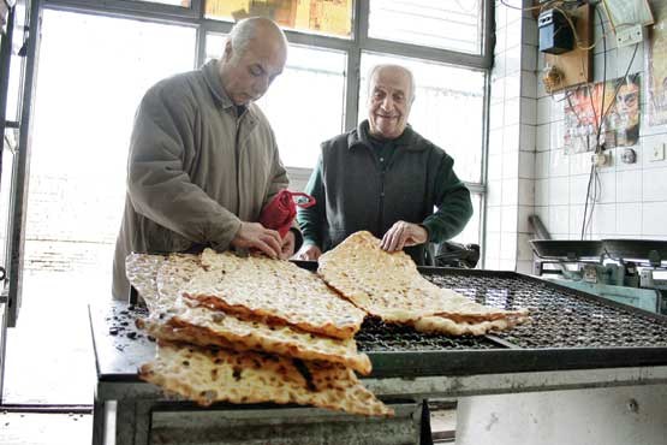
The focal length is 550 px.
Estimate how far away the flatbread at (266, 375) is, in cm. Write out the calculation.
Edges: (140, 370), (380, 400)
Physical span ≈ 29.9 cm
Span in pixels = √((380 - 140)² + (400 - 370)²) = 242 px
Distance = focal length · physical span / span in pixels = 550 · 29.9 / 242 = 68.0 cm
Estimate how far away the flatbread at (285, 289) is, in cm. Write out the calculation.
Edges: (193, 275), (366, 314)
Physical span ≈ 31.1 cm
Span in pixels = √((366 - 193)² + (314 - 275)²) = 177 px
Distance = focal length · physical span / span in pixels = 550 · 31.1 / 177 = 96.6 cm
